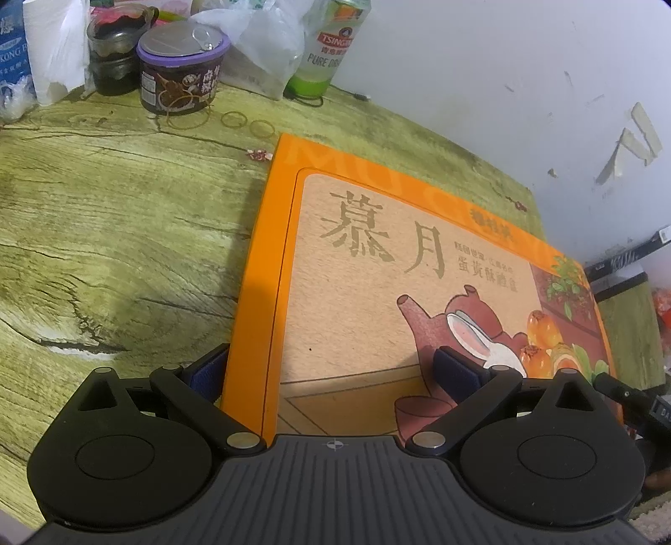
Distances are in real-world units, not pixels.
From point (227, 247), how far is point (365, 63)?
1.047ft

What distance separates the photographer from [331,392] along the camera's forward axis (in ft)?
0.442

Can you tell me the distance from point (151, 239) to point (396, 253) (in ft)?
0.626

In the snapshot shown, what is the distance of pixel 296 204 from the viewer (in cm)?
17.7

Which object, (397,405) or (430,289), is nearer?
(397,405)

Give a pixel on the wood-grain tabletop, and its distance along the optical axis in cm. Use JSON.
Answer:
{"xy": [105, 235], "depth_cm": 20.7}

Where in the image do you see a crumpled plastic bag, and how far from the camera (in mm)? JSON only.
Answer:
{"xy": [260, 46], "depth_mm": 262}

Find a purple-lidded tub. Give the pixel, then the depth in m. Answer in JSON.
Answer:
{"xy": [180, 71], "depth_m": 0.228}

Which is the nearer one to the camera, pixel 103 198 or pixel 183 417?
pixel 183 417

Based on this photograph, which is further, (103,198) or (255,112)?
(255,112)

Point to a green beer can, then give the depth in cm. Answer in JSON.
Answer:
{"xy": [327, 46], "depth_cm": 29.0}

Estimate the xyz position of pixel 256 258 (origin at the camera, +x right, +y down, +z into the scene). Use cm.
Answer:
(-4.0, -0.8, 15.3)

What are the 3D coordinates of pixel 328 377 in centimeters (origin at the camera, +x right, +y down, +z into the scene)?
(-0.3, 4.6, 13.8)

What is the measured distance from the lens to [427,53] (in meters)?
0.336

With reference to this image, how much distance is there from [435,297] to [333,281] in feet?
0.206

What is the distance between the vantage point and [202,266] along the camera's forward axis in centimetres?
23.4

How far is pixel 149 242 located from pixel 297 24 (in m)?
0.267

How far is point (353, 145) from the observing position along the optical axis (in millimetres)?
362

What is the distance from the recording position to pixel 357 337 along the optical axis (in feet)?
0.500

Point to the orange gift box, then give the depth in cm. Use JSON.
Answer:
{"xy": [378, 273], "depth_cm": 17.4}

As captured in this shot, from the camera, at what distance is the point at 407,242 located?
19.3cm

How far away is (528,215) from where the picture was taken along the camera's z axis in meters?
0.491
